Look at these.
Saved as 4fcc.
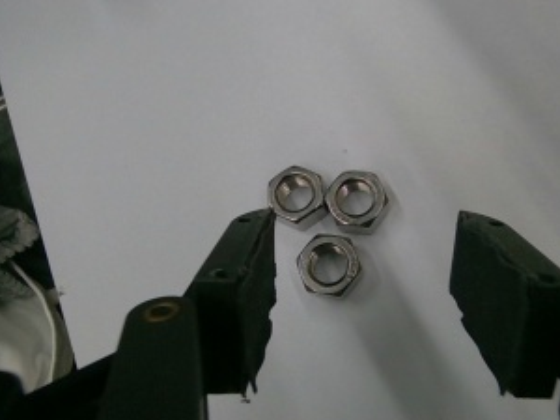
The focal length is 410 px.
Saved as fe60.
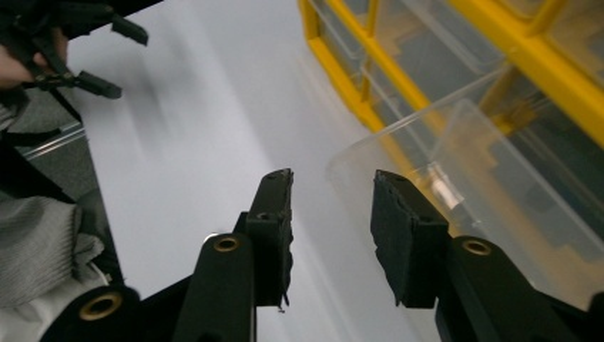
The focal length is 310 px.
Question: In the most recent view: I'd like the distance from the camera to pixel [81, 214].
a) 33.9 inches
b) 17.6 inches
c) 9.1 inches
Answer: b

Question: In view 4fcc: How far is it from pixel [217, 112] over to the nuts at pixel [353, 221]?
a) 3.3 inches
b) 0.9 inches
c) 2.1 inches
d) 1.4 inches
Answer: a

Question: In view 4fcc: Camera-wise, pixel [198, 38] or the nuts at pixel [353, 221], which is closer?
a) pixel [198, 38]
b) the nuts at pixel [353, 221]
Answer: b

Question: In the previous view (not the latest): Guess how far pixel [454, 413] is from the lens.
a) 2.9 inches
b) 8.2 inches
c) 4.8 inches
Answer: c

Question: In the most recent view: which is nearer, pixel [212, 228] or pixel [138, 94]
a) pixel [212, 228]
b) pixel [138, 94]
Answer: a

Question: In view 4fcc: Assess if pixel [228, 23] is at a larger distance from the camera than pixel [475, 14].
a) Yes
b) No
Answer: a

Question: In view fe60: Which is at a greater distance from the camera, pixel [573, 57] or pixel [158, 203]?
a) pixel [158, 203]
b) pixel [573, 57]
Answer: a

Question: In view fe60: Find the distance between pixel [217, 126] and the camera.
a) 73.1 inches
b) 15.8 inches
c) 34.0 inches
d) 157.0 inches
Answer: b

